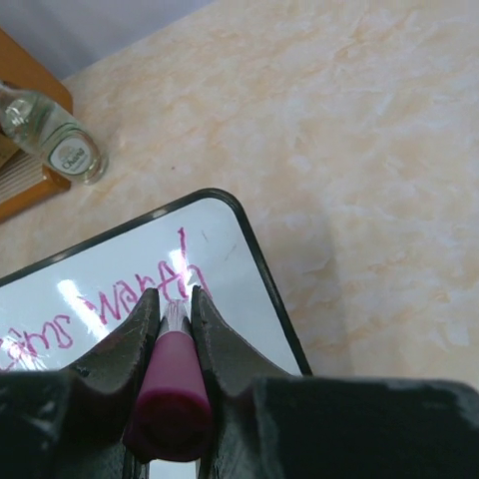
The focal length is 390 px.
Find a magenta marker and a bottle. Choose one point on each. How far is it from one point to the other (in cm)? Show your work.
Magenta marker: at (170, 428), depth ≈ 7.1 cm
Bottle: at (39, 125), depth ≈ 41.7 cm
Difference across the image ≈ 22.4 cm
Depth difference = 41.7 - 7.1 = 34.6 cm
Total distance = √(difference across the image² + depth difference²) = √(22.4² + 34.6²) = 41.2 cm
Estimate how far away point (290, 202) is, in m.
0.353
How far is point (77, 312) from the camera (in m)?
0.261
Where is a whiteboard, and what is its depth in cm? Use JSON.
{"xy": [41, 316], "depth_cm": 27.0}
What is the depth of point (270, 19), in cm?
45.1
